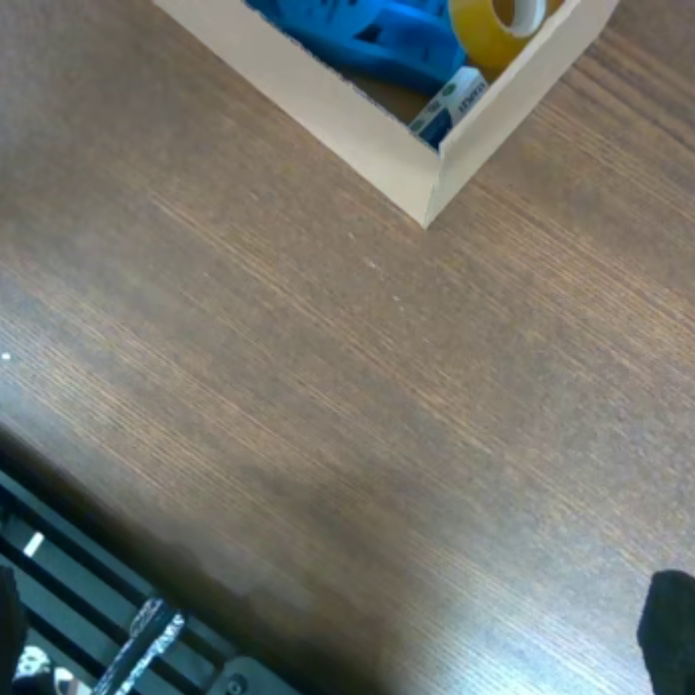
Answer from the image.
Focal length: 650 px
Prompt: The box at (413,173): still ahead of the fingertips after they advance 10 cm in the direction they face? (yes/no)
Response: yes

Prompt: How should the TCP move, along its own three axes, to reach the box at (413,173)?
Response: It's 0.031 m to the right, 0.029 m up and 0.203 m forward in the gripper's frame.

